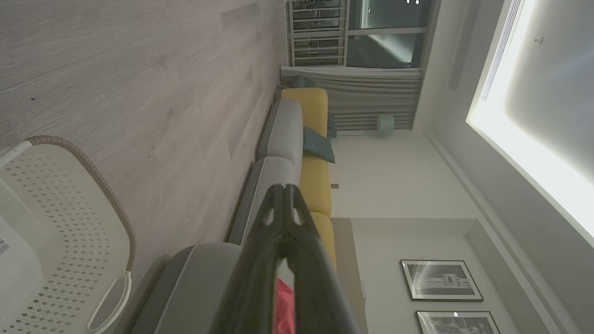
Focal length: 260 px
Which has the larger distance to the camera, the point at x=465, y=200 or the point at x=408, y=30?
The point at x=408, y=30
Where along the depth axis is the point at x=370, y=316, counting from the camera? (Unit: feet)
7.8 feet
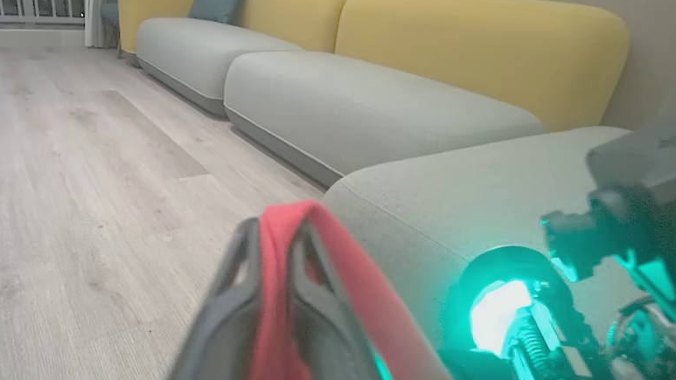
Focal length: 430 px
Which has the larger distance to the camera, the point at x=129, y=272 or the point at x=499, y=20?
The point at x=499, y=20
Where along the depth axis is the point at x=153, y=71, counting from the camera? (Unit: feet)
8.6 feet
